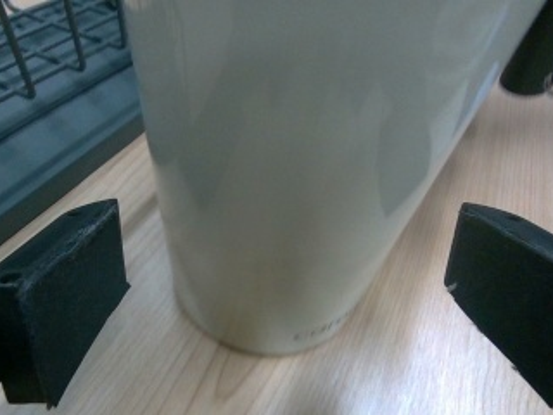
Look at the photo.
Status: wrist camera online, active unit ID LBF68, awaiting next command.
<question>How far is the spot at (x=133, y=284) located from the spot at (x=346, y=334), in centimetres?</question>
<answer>8.5 cm</answer>
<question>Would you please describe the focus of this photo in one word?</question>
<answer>Blurry</answer>
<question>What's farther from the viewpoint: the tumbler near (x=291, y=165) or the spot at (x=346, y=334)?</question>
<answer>the spot at (x=346, y=334)</answer>
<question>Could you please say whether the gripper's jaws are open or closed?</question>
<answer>They are open.</answer>
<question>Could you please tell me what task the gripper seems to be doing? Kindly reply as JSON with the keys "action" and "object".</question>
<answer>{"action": "reaching to grasp", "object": "light-coloured cup"}</answer>
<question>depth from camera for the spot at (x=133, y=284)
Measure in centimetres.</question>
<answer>14.6 cm</answer>
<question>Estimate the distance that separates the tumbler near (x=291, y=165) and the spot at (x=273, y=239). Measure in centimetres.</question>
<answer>2.3 cm</answer>
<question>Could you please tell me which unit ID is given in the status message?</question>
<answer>The unit ID is LBF68.</answer>
